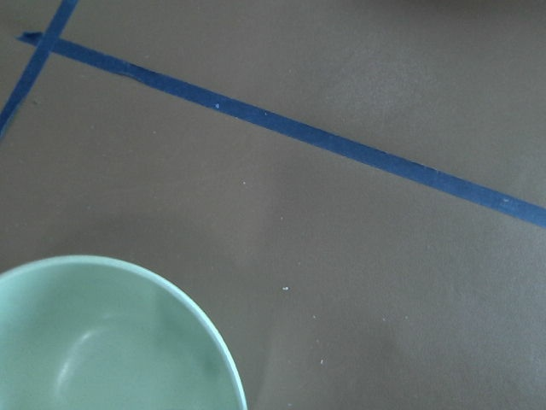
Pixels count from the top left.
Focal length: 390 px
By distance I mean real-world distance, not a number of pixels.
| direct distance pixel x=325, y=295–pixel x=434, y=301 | 54 millimetres |
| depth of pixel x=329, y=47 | 227 millimetres |
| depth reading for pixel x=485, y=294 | 197 millimetres |
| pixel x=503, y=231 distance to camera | 203 millimetres |
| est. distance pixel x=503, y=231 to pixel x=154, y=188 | 185 millimetres |
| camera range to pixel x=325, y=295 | 200 millimetres |
